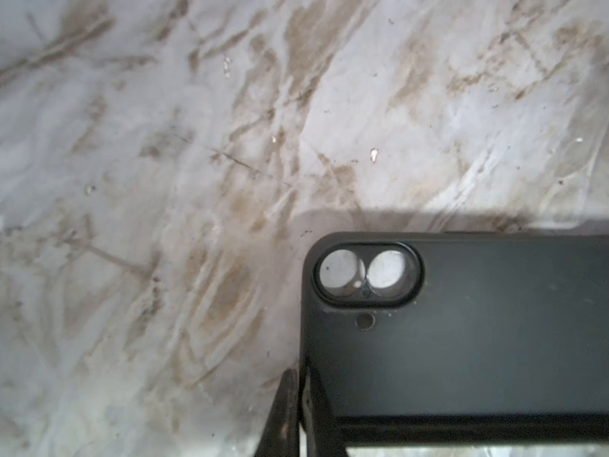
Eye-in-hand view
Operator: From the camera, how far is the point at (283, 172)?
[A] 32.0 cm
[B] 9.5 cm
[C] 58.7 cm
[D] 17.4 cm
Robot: B
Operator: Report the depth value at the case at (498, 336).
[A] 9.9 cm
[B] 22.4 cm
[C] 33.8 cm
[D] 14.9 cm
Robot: A
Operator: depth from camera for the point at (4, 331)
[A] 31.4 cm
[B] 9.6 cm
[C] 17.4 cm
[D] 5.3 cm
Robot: B
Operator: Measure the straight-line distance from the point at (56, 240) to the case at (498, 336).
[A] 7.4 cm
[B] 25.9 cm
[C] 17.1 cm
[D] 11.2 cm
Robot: C
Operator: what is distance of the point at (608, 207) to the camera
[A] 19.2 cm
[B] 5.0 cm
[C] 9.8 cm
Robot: C
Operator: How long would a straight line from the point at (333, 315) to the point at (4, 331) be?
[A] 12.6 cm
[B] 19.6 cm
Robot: A
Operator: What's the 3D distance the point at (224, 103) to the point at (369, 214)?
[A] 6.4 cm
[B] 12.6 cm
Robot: A
